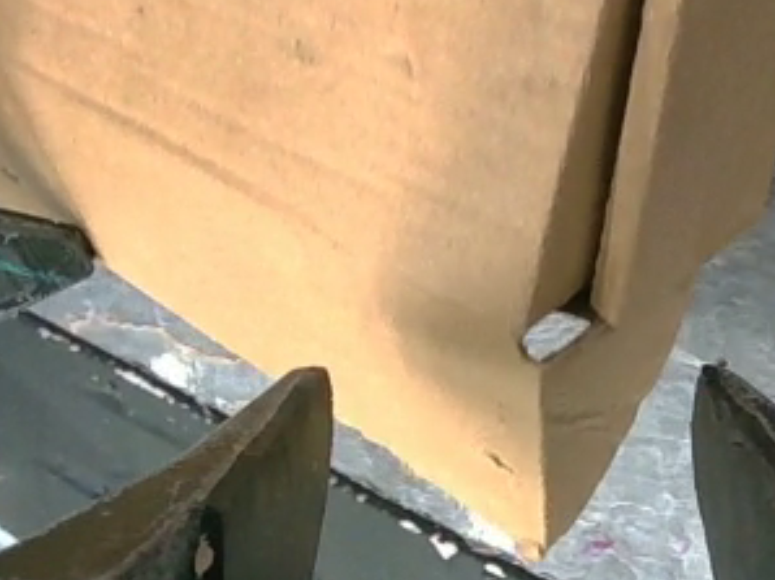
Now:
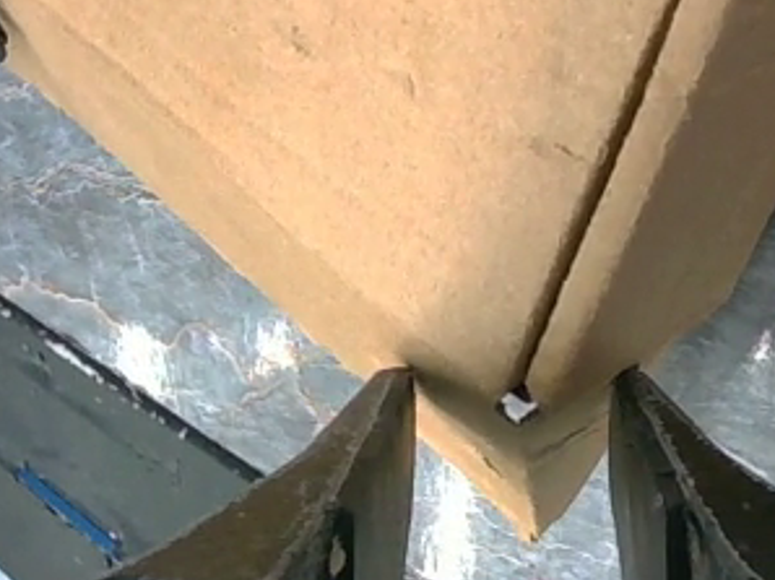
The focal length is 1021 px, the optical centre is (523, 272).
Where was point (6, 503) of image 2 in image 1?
hidden
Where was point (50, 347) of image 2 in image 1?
[120, 375]
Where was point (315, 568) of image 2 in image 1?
on the gripper
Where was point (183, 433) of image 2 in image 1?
hidden
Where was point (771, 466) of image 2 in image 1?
out of view
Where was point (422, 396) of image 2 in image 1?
moved
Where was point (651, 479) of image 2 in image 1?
on the gripper
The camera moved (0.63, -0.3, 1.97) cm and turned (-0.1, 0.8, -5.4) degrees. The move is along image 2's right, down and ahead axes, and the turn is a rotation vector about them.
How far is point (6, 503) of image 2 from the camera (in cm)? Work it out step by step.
Same point in image 1: hidden, so can't triangulate
Depth by eye ≈ 36.7 cm
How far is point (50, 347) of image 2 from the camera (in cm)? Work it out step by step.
Same point in image 1: (120, 375)
Lens distortion: small
With the camera's turn undone = (120, 375) rotated by (0.1, -0.8, 5.4) degrees = (96, 335)
Parallax in x = 96 − 50 = 46 px
Pixels from centre = 96 − 523 = -427 px
Depth = (focal length × move right − pixels from centre × move ahead) ÷ parallax = (1021 × 0.63 − (-427) × 1.97) ÷ 46 = (643.23 − (-841.19)) ÷ 46 = 1484.42 ÷ 46 = 32.3 cm
